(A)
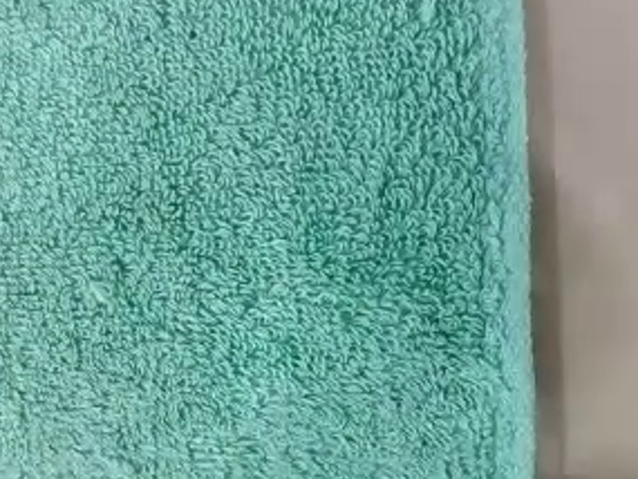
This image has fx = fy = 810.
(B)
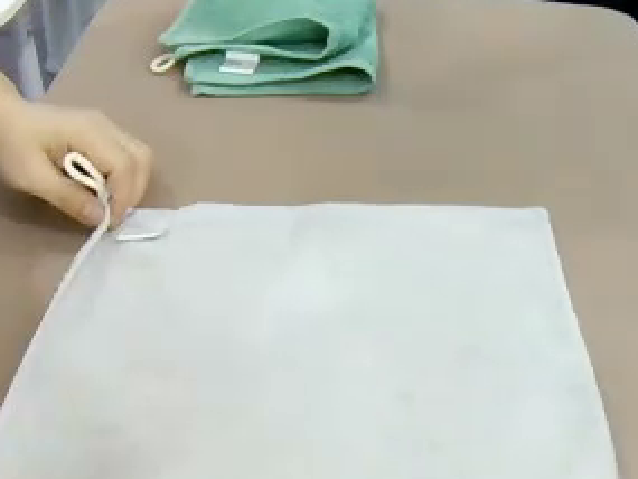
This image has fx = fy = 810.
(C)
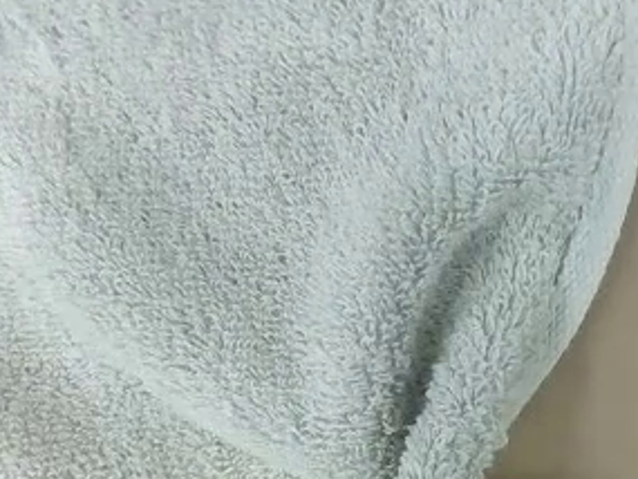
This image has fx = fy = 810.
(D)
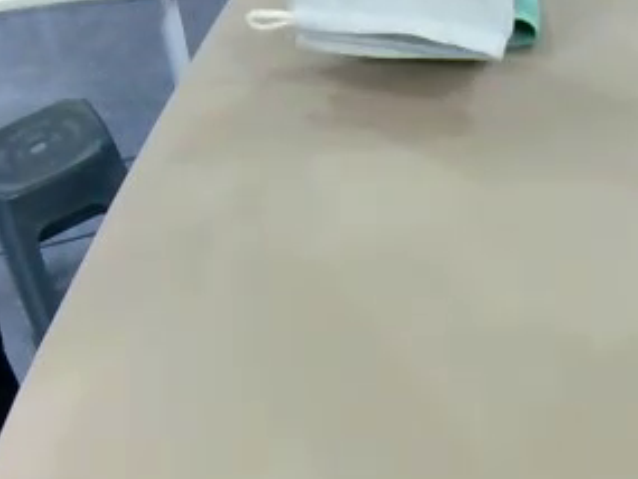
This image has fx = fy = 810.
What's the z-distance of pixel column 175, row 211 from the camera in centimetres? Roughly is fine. 57
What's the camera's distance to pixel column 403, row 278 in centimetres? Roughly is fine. 49
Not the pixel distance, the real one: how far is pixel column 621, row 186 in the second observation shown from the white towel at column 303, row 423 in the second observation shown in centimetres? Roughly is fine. 34
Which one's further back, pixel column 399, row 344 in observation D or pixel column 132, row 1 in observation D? pixel column 132, row 1 in observation D
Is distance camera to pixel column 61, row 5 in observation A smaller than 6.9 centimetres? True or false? False.
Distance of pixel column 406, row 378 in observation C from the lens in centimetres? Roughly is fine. 14
